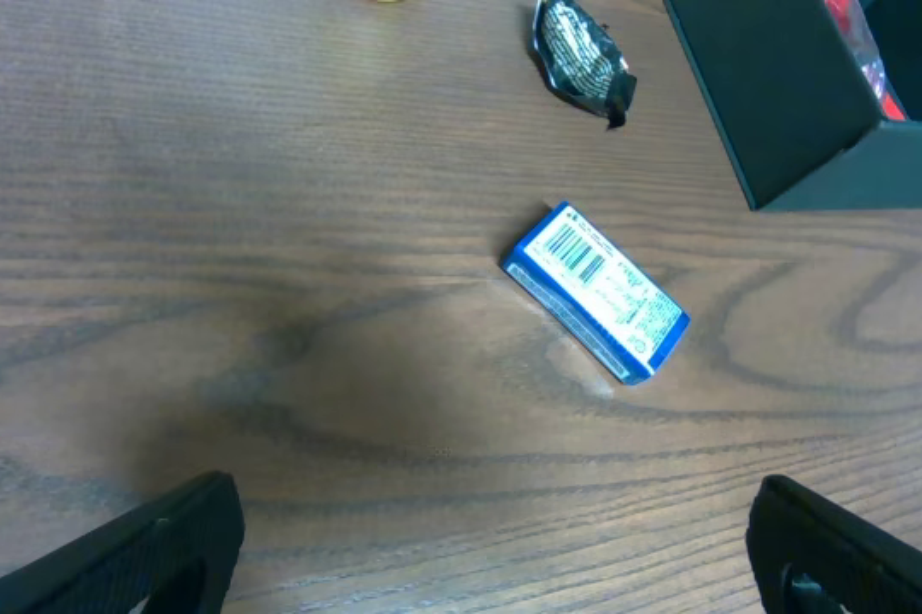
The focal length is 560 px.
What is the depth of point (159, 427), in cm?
17.7
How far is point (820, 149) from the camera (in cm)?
27.7
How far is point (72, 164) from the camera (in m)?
0.198
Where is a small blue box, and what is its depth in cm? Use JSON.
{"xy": [567, 265], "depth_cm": 22.7}
